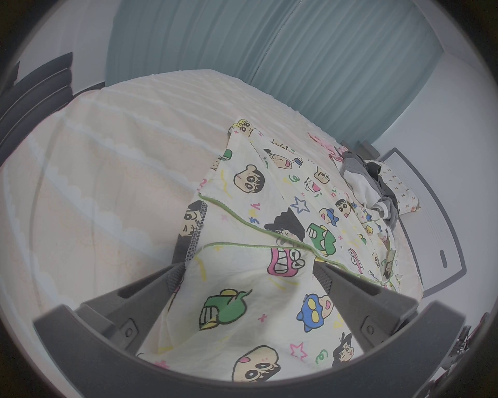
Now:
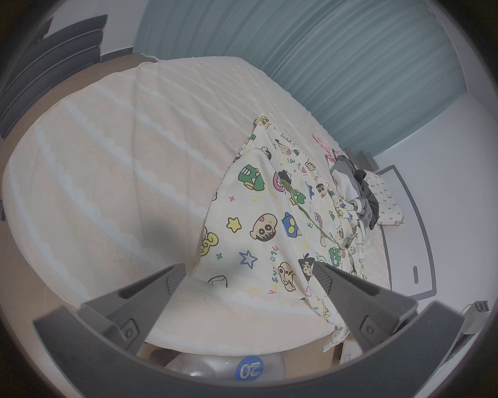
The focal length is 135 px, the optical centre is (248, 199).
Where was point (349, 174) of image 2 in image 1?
[364, 172]
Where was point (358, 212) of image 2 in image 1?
[385, 218]
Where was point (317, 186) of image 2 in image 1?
[337, 203]
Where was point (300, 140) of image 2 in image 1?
[298, 143]
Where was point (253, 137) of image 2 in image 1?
[227, 154]
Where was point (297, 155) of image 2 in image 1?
[301, 165]
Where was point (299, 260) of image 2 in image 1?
[334, 349]
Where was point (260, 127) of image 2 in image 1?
[238, 136]
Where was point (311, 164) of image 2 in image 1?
[322, 174]
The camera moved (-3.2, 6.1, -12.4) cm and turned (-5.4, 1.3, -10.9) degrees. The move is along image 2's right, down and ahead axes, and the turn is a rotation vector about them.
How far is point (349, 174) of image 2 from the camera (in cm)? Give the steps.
Same point in image 1: (364, 172)
Lens distortion: too large to triangulate
Estimated depth ≈ 52.5 cm
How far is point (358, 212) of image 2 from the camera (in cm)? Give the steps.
Same point in image 1: (385, 218)
Lens distortion: too large to triangulate
Estimated depth ≈ 46.5 cm
